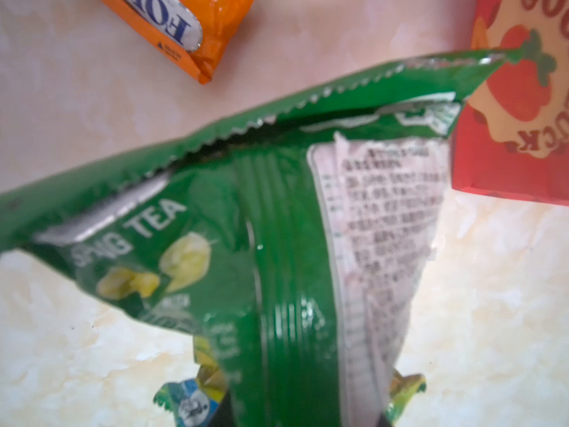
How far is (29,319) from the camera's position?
0.535 ft

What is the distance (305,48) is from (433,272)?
0.15 m

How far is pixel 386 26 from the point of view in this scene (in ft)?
0.40

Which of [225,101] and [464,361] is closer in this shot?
[225,101]

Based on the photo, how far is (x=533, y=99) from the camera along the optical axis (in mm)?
81

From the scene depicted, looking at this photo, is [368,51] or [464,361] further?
[464,361]

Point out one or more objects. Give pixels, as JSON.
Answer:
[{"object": "glossy green plastic packet", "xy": [286, 240]}]

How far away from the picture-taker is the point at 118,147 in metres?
0.14

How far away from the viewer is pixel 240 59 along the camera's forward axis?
0.418 feet

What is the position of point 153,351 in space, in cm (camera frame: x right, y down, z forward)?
(-8.9, 8.8, 16.8)

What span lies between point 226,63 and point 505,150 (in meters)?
0.14

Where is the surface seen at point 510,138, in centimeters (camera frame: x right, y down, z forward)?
(9.5, -2.9, 9.5)

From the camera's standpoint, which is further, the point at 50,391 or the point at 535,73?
the point at 50,391

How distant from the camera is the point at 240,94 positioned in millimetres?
131

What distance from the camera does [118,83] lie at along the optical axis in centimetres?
13.1

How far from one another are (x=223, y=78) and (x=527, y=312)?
246mm

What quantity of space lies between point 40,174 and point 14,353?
0.390ft

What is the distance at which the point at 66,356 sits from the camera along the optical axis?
0.17 metres
